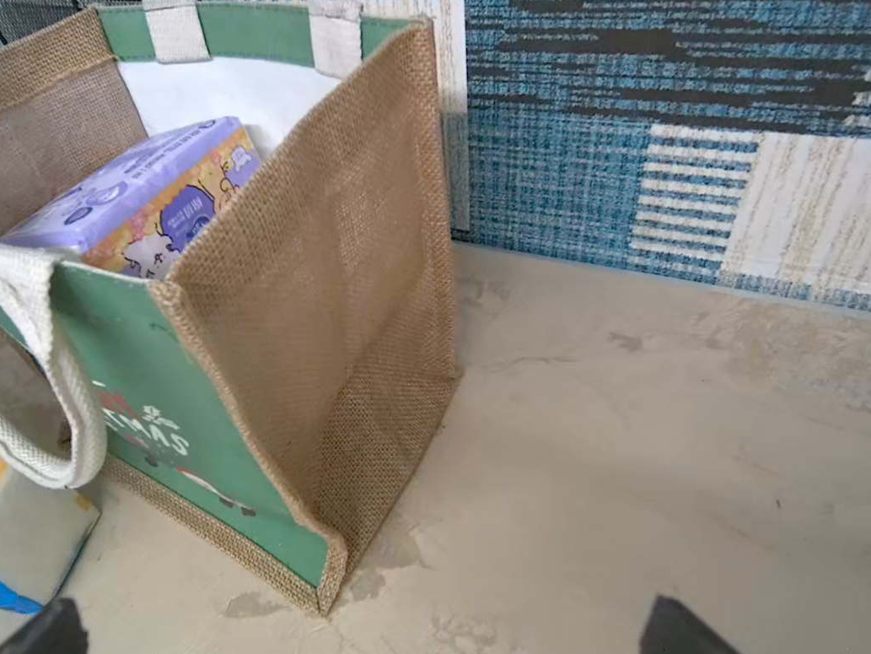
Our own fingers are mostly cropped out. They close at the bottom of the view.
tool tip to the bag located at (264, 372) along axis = 13 centimeters
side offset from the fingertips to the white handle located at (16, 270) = 11 centimeters to the left
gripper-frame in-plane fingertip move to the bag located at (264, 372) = 4 centimeters to the left and 3 centimeters down
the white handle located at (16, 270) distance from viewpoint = 18 centimeters
